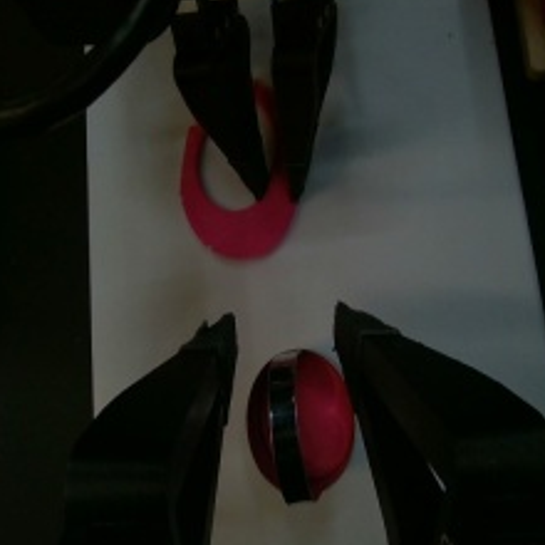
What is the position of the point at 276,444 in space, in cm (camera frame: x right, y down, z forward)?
(0.1, 5.1, 15.1)

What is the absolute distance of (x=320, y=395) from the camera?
0.190m

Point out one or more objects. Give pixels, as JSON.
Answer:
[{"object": "ring", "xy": [229, 214]}]

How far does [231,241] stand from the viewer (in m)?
0.232

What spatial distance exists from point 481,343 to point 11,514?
0.296 metres

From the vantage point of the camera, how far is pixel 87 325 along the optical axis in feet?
0.814

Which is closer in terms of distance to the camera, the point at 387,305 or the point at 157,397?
the point at 157,397

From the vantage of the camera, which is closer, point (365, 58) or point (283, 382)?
point (283, 382)

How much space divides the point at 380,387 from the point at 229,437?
0.137 metres

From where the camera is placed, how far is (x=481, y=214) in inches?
8.20

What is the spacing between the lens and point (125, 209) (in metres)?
0.252

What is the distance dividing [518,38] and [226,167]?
0.172 metres

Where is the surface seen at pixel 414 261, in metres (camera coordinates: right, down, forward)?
(0.077, -0.004, 0.212)

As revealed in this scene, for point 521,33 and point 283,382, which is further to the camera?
point 521,33

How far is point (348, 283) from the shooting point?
218 mm

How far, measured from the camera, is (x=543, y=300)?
0.198 metres

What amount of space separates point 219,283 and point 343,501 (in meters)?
0.115

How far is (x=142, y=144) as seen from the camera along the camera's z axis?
256 millimetres
